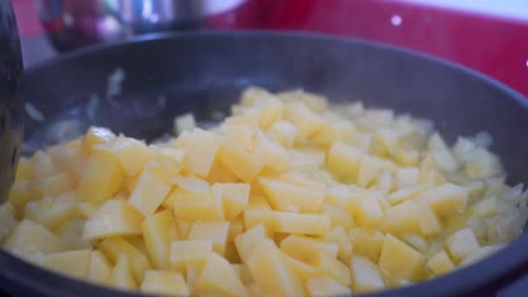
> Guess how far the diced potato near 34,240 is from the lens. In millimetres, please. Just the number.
293
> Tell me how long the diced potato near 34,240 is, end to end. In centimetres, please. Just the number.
2.3
